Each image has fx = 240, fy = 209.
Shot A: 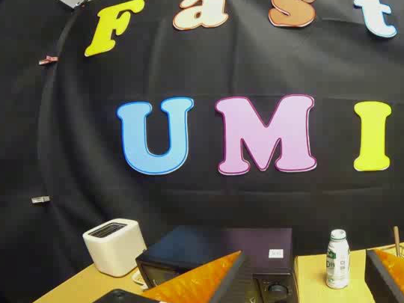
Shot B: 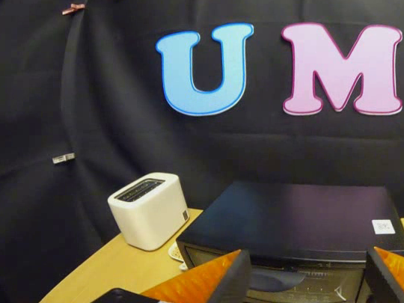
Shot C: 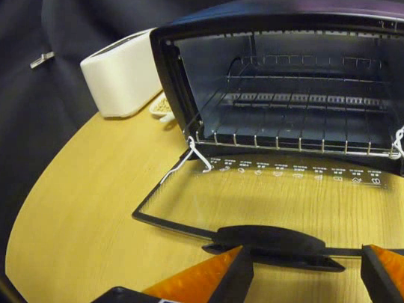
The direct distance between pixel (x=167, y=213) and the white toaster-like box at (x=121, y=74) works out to 309 mm.
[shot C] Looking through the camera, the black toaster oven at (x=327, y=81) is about 330 mm away.
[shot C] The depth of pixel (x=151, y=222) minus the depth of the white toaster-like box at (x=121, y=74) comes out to -163 mm.
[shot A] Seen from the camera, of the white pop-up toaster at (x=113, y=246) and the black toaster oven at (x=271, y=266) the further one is the white pop-up toaster.
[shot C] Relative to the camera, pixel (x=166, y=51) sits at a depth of 228 mm.
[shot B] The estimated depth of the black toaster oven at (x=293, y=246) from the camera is 269 mm.
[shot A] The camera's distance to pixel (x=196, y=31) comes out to 905 mm.
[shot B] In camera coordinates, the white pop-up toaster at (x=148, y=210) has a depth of 569 mm.
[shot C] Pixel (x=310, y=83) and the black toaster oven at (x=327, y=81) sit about 27 mm from each other.
